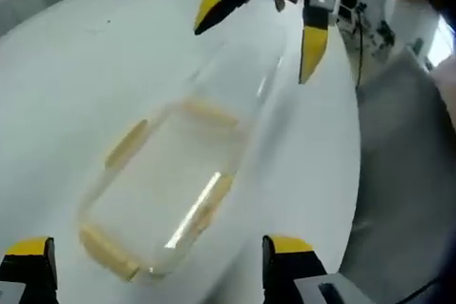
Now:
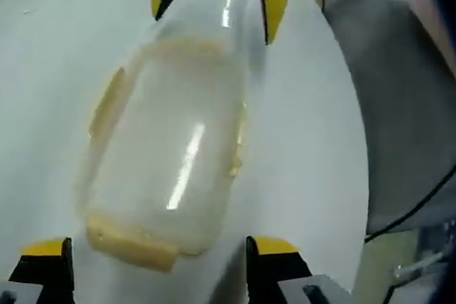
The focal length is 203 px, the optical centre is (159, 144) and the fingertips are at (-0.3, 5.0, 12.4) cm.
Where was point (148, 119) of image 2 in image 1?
[152, 167]
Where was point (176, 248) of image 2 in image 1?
[136, 264]
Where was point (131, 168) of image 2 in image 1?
[127, 199]
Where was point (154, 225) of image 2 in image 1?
[128, 243]
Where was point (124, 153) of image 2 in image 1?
[125, 187]
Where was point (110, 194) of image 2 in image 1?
[105, 212]
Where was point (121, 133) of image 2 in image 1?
[128, 173]
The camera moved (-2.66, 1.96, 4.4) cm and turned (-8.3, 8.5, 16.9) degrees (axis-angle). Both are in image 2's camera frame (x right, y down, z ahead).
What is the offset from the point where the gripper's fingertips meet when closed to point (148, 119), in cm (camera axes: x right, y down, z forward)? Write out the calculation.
In image 1: (152, 167)
Lens distortion: small
Without the rotation = (152, 167) rotated by (8.3, -8.5, -16.9) degrees = (125, 143)
Parallax in y = 143 − 119 = 24 px
Pixels from centre = 143 − 144 = -1 px
Depth = (focal length × move down − pixels from centre × move ahead) ÷ parallax = (203 × 1.96 − (-1) × 4.4) ÷ 24 = (397.88 − (-4.4)) ÷ 24 = 402.28 ÷ 24 = 16.8 cm
Right of the camera = (x − centre x) × depth ÷ focal length = (148 − 159) × 16.8 ÷ 203 = -0.9 cm
Down from the camera = (y − centre y) × depth ÷ focal length = (119 − 144) × 16.8 ÷ 203 = -2.1 cm
Offset = (right, down, depth) − fingertips = (-0.9, -2.1, 16.8) − (-0.3, 5.0, 12.4) = (-0.6, -7.1, 4.4) cm
Between the fingers? no
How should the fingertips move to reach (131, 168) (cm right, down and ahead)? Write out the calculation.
In image 1: (127, 199)
Lens distortion: small
Without the rotation = (127, 199) rotated by (8.3, -8.5, -16.9) degrees = (110, 181)
Parallax in x = 110 − 131 = -21 px
Pixels from centre = 110 − 159 = -49 px
Depth = (focal length × move right − pixels from centre × move ahead) ÷ parallax = (203 × (-2.66) − (-49) × 4.4) ÷ (-21) = (-539.98 − (-215.6)) ÷ (-21) = -324.38 ÷ (-21) = 15.4 cm
Right of the camera = (x − centre x) × depth ÷ focal length = (131 − 159) × 15.4 ÷ 203 = -2.1 cm
Down from the camera = (y − centre y) × depth ÷ focal length = (168 − 144) × 15.4 ÷ 203 = 1.8 cm
Offset = (right, down, depth) − fingertips = (-2.1, 1.8, 15.4) − (-0.3, 5.0, 12.4) = (-1.8, -3.2, 3.0) cm
Between the fingers? no
